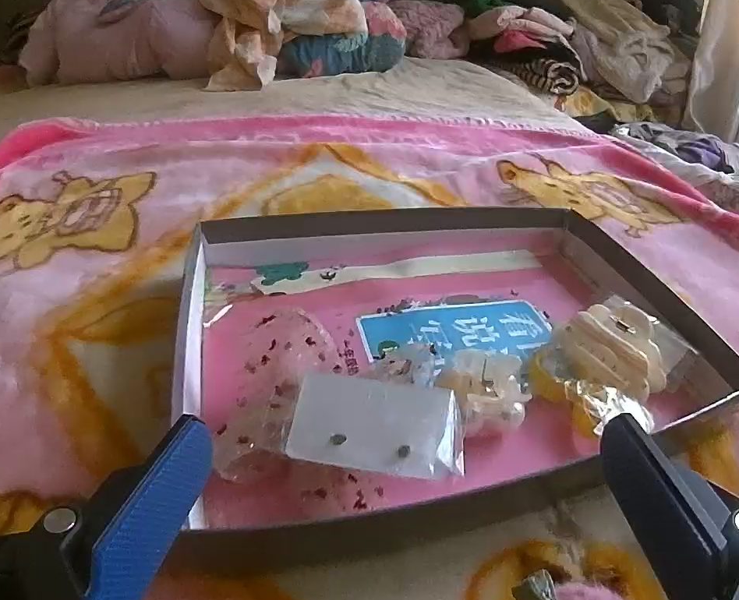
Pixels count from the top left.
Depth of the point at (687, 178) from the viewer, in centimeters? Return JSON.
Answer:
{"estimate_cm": 112}
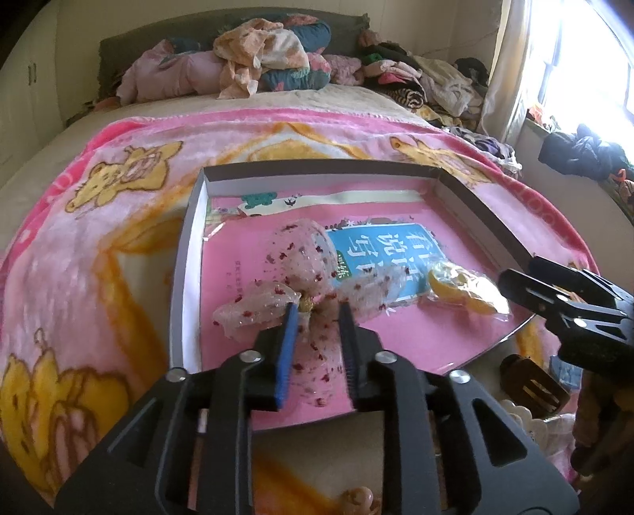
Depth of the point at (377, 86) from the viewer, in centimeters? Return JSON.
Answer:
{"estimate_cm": 125}
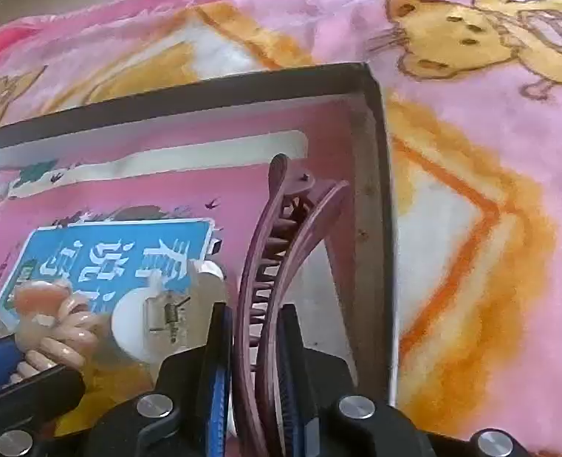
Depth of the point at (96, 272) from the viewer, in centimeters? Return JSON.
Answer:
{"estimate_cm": 21}
